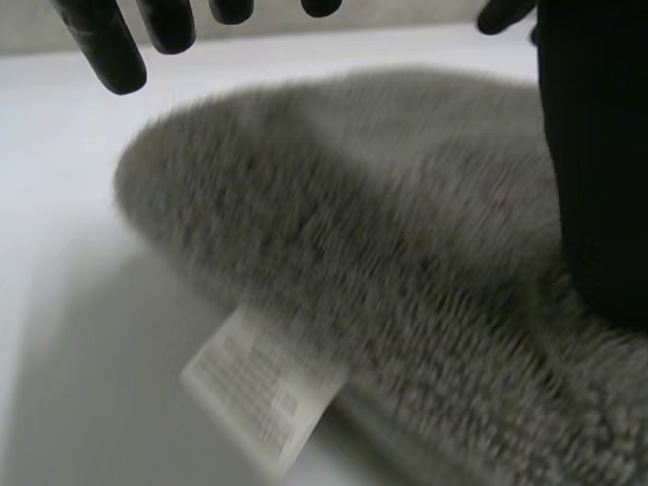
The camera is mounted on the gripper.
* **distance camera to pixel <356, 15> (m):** 0.69
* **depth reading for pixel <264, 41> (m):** 0.66
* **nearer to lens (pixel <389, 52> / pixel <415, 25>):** pixel <389, 52>
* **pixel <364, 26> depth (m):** 0.71
